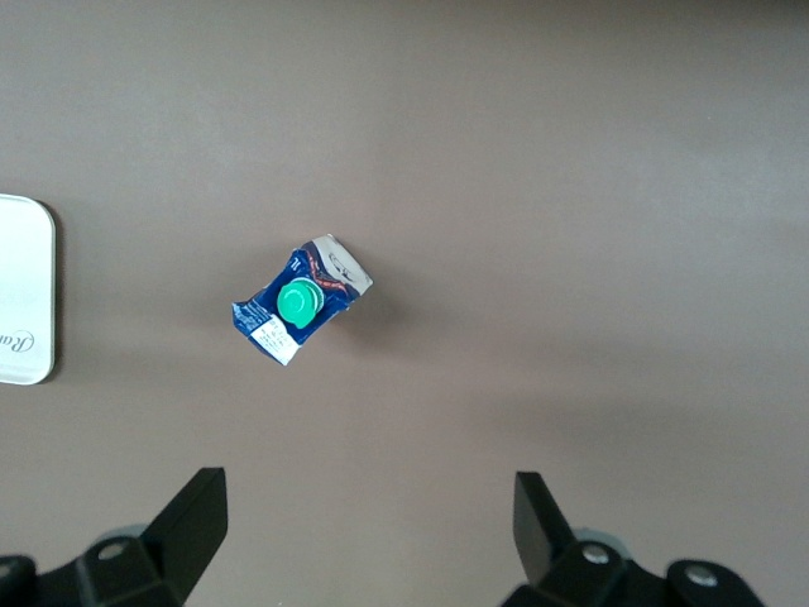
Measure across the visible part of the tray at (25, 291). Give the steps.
Physical size ≈ 21.8 cm
Edges: (29, 199), (29, 385)
Size in the image = 385 - 199 = 186 px
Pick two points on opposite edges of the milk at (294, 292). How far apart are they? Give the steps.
Physical size ≈ 5.1 cm
Edges: (278, 274), (322, 323)
Size in the image = √((322 - 278)² + (323 - 274)²) = 66 px
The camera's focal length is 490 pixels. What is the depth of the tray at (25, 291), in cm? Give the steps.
Distance from the camera = focal length × physical size / size in the image = 490 × 21.8 / 186 = 57.4 cm
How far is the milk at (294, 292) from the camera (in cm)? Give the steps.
Distance from the camera = focal length × physical size / size in the image = 490 × 5.1 / 66 = 37.9 cm
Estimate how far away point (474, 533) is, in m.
0.611
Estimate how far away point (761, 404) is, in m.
0.577
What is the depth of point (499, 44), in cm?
51.4
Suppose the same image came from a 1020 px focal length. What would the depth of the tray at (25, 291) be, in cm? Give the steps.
Distance from the camera = focal length × physical size / size in the image = 1020 × 21.8 / 186 = 119.5 cm
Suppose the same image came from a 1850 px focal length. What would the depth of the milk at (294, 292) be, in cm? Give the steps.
Distance from the camera = focal length × physical size / size in the image = 1850 × 5.1 / 66 = 143.0 cm
